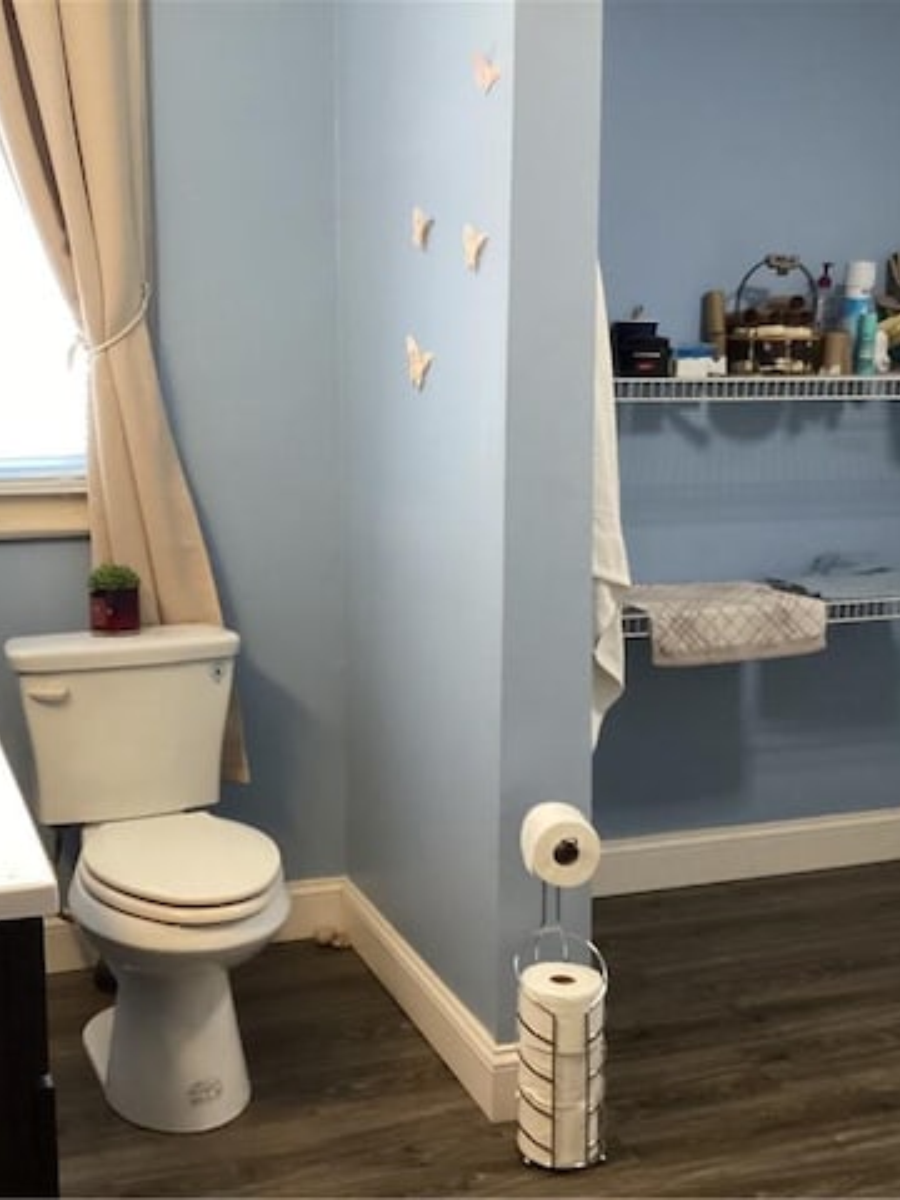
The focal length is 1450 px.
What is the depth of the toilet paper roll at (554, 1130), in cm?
241.2
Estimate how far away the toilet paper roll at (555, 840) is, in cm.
243.4
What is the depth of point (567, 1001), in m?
2.40
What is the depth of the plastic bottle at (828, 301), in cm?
351.2
